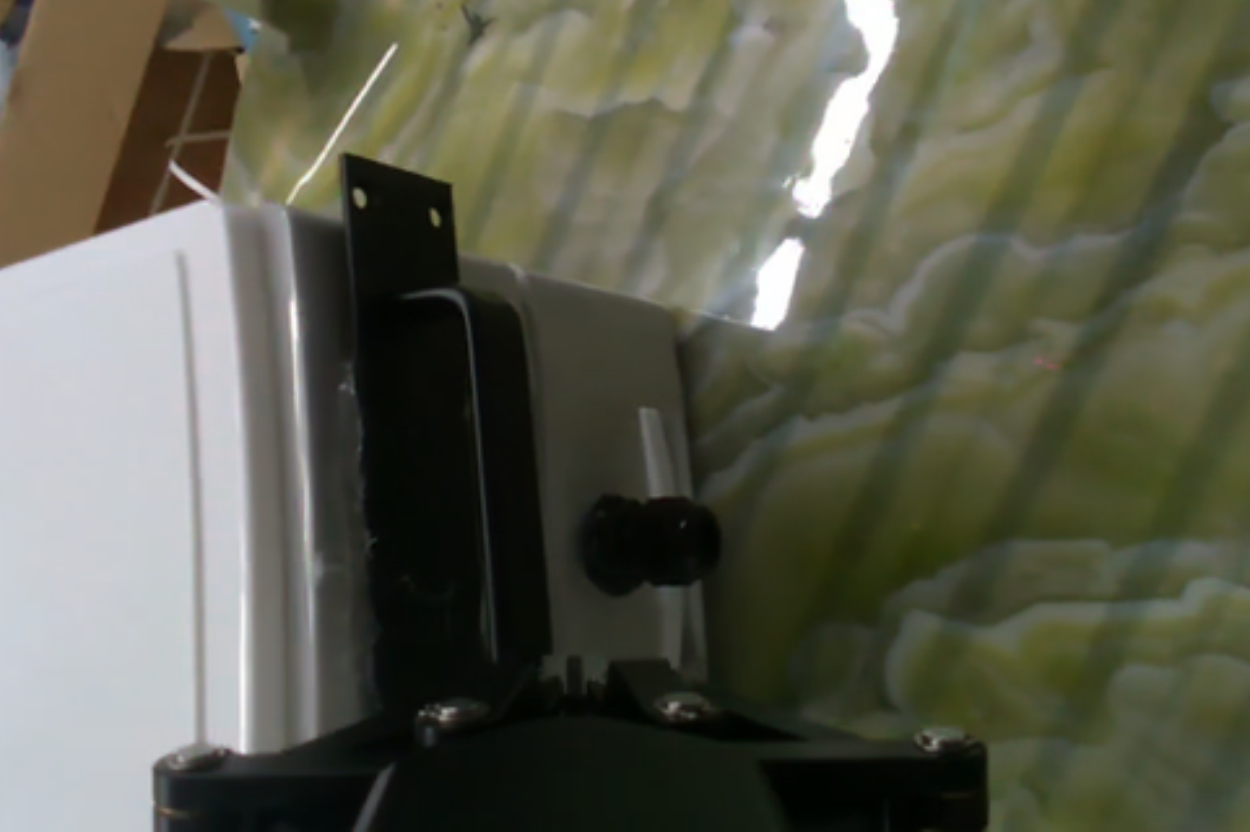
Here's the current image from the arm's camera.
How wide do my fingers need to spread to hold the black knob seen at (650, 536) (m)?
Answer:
Approximately 0.023 m.
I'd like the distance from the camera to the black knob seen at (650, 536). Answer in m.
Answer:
Estimated at 0.331 m.
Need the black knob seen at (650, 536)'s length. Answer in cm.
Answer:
Approximately 3.9 cm.
